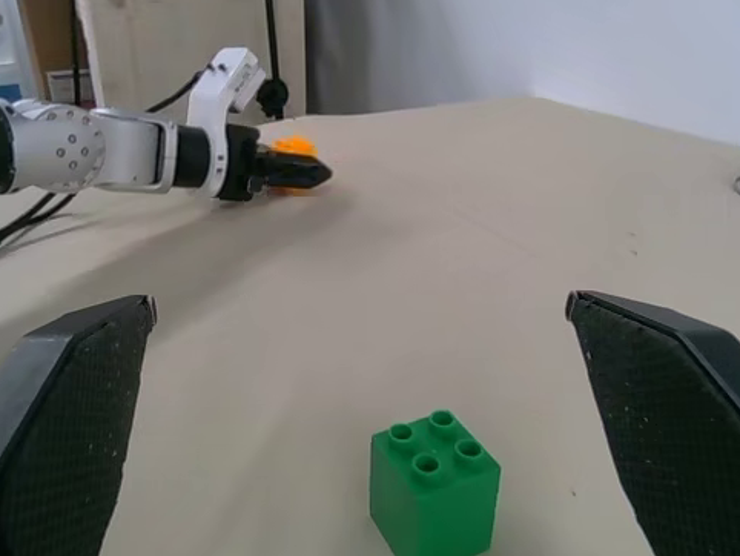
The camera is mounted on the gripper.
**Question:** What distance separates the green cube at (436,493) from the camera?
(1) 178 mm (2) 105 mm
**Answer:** 1

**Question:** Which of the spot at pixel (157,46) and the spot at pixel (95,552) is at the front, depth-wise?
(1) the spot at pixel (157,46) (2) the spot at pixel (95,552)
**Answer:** 2

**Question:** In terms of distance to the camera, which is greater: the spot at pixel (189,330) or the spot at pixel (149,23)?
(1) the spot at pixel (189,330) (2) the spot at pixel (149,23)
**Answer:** 2

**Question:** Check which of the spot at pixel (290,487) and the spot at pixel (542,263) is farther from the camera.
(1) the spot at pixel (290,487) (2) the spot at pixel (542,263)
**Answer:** 2

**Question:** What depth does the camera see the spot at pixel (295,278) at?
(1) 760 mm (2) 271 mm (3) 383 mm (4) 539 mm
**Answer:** 3

